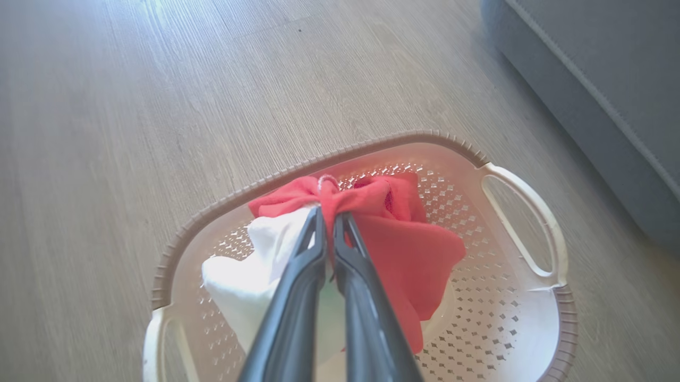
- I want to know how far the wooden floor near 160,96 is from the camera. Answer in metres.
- 0.392 metres.
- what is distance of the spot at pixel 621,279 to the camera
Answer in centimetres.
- 36.2 centimetres.
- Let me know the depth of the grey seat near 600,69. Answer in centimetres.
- 30.2 centimetres.
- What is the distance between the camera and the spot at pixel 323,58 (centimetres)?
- 43.8 centimetres.
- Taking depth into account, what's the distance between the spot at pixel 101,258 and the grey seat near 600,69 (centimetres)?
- 66.4 centimetres.
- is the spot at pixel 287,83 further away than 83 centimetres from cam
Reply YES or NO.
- NO.
